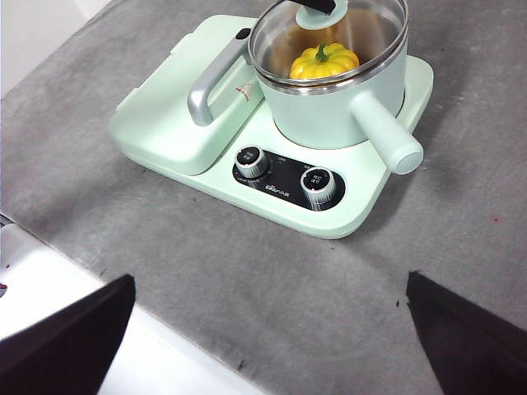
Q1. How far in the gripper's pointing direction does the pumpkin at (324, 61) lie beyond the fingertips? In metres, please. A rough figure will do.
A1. 0.34

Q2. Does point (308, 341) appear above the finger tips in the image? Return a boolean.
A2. False

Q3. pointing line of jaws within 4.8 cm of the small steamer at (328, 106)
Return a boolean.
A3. False

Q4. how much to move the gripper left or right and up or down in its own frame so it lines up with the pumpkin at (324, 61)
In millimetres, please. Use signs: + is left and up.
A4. (-60, 62)

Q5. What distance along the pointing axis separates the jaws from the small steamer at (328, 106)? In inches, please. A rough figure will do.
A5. 10

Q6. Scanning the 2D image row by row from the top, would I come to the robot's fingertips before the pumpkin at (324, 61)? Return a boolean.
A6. False

